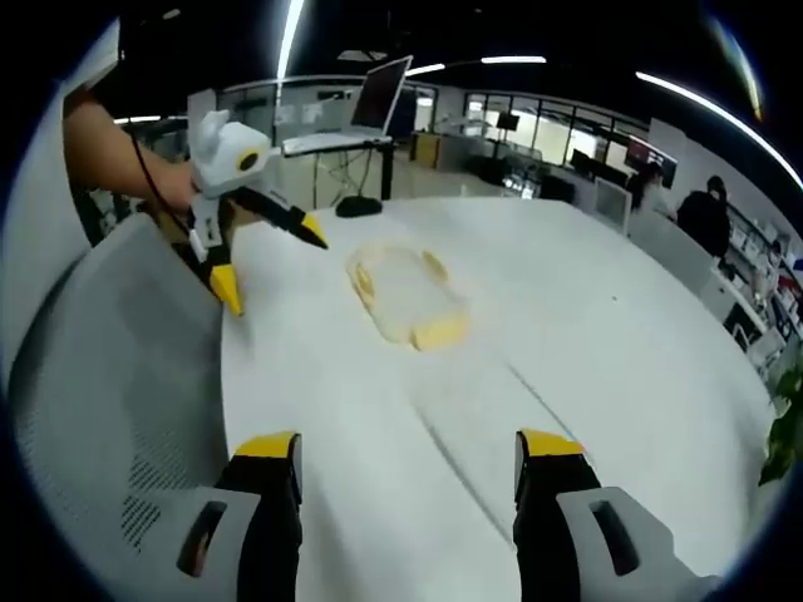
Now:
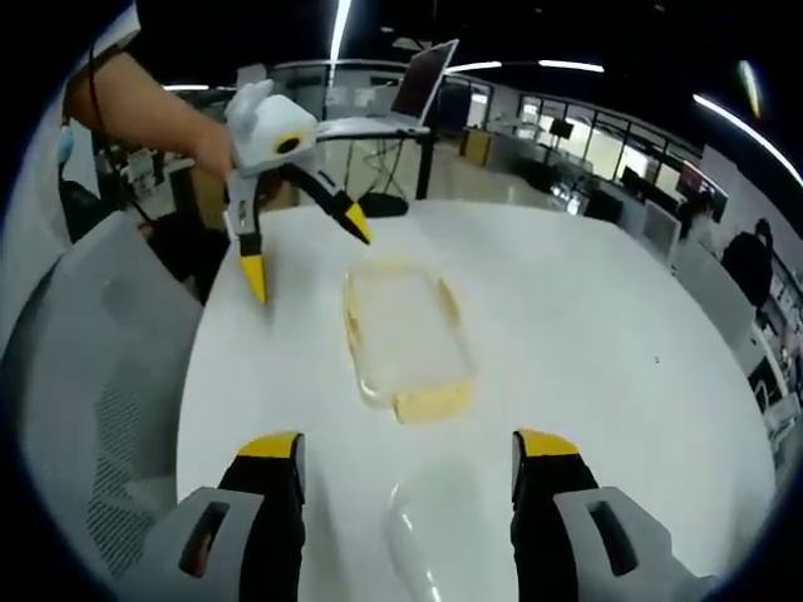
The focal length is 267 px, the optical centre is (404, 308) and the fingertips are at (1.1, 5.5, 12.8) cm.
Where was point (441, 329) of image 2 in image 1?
[434, 285]
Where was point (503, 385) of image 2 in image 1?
[491, 317]
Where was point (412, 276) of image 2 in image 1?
[401, 253]
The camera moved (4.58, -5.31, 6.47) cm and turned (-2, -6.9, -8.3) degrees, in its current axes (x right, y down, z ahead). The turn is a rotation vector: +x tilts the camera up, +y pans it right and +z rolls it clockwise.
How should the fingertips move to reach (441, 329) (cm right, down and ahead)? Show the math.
Match in image 1: (434, 285)
Lens distortion: small
Corrected for the turn = (434, 285) rotated by (2, 6.9, 8.3) degrees = (471, 282)
Parallax in y = 282 - 329 = -47 px
Pixels from centre = 282 - 308 = -26 px
Depth = (focal length * move down - pixels from centre * move ahead) / parallax = (267 * (-5.31) - (-26) * 6.47) / (-47) = (-1417.77 - (-168.22)) / (-47) = -1249.55 / (-47) = 26.6 cm
Right of the camera = (x - centre x) * depth / focal length = (441 - 404) * 26.6 / 267 = 3.7 cm
Down from the camera = (y - centre y) * depth / focal length = (329 - 308) * 26.6 / 267 = 2.1 cm
Offset = (right, down, depth) - fingertips = (3.7, 2.1, 26.6) - (1.1, 5.5, 12.8) = (2.6, -3.4, 13.8) cm
Between the fingers? no
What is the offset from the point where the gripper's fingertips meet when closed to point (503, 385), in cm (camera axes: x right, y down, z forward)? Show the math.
Match in image 1: (491, 317)
Lens distortion: too large to triangulate
Depth ~ 22.6 cm
Right of the camera ~ 9.1 cm
Down from the camera ~ 7.1 cm
Offset = (right, down, depth) - fingertips = (9.1, 7.1, 22.6) - (1.1, 5.5, 12.8) = (8.0, 1.6, 9.8) cm
Between the fingers? no
